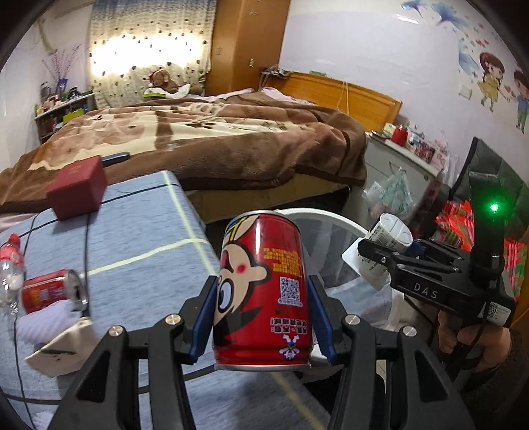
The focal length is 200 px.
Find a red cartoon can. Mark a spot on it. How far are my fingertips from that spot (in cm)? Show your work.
Where the fingertips would meet: at (261, 281), depth ≈ 13.1 cm
Red cartoon can: at (261, 321), depth ≈ 7.8 cm
Forward = object depth − fingertip depth = 7.8 − 13.1 = -5.3 cm
Right of the fingertips ≈ 0.0 cm
Down from the fingertips ≈ 0.4 cm
Straight-line distance = √(forward² + right² + down²) = √((-5.3)² + 0.0² + 0.4²) = 5.3 cm
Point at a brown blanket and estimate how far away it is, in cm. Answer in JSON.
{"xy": [247, 141], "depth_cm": 64.7}
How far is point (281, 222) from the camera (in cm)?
11.1
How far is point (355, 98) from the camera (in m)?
1.092
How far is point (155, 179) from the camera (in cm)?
34.5
